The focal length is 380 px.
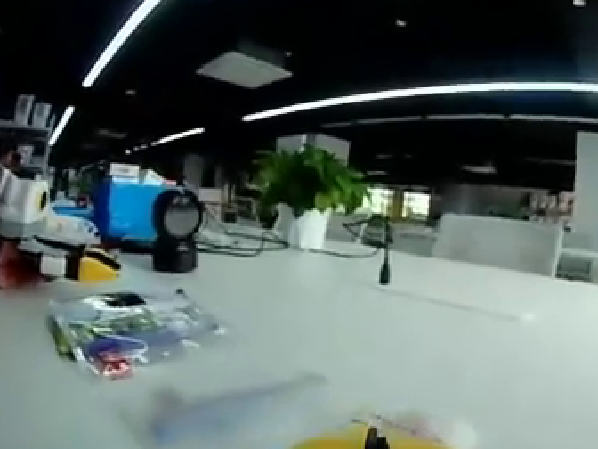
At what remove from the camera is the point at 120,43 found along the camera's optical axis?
3676 mm

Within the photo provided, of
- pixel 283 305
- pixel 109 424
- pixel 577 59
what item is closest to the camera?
pixel 109 424

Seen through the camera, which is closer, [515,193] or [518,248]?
[518,248]

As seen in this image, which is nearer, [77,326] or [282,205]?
[77,326]

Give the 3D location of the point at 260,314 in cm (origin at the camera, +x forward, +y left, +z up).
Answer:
(41.6, 4.5, -9.9)

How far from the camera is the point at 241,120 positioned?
18.832 ft

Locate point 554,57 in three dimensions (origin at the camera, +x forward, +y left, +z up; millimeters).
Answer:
(2754, -2318, 1684)

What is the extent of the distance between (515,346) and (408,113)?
4955 mm

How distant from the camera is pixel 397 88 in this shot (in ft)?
13.28

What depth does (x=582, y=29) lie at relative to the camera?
2191 millimetres

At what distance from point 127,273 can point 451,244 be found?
3.422ft

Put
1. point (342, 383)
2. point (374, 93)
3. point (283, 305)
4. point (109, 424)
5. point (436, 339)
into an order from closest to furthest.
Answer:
1. point (109, 424)
2. point (342, 383)
3. point (436, 339)
4. point (283, 305)
5. point (374, 93)

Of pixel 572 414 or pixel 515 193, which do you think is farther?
pixel 515 193

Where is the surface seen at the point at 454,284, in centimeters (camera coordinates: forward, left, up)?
(66.5, -29.3, -11.3)

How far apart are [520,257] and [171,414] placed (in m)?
1.13

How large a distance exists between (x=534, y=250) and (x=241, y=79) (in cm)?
433.2

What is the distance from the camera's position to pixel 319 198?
1.08 metres

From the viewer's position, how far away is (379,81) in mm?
4259

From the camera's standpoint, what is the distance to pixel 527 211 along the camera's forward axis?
14.664 ft

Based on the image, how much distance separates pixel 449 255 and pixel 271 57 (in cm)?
359.7

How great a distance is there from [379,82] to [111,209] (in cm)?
407.6

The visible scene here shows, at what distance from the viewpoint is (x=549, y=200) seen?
4309 mm

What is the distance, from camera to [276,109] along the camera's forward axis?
207.17 inches
